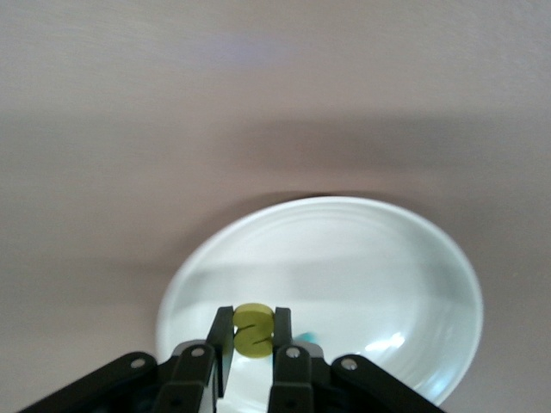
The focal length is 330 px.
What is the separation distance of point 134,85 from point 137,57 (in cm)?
1.4

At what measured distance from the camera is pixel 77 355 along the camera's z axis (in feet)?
0.764

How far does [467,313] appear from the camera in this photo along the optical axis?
0.674ft

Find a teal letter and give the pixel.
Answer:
(307,335)

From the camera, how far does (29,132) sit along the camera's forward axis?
181 mm

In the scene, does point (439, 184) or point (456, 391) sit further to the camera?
point (456, 391)

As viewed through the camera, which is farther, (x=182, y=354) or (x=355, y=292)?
(x=355, y=292)

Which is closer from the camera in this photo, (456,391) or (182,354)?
(182,354)

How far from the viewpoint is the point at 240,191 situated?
195 mm

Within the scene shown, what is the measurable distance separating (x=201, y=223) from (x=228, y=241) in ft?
0.085

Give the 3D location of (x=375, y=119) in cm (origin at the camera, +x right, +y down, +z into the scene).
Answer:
(5.4, -4.9, 18.5)

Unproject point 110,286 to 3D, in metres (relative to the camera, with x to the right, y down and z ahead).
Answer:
(-0.108, 0.051, 0.215)

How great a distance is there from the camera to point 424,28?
0.558 ft

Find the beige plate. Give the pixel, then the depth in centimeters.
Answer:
[431, 249], 19.4 centimeters

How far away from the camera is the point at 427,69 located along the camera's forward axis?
0.177 m

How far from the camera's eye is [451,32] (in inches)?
6.74

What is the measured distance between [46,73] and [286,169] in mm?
135

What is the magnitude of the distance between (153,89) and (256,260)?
11.1 centimetres

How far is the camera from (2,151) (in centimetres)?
18.4
